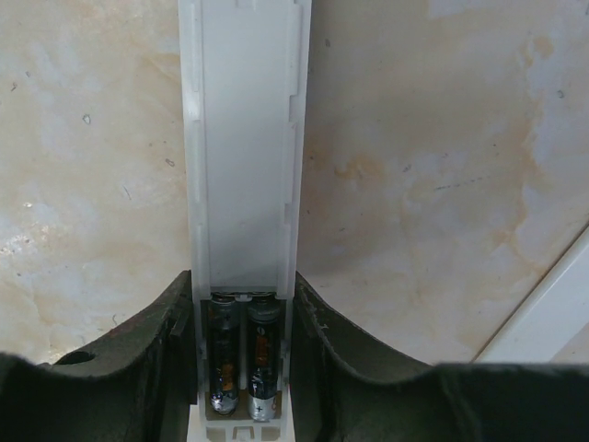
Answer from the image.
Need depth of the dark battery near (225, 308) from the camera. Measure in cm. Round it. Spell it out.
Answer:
eleven centimetres
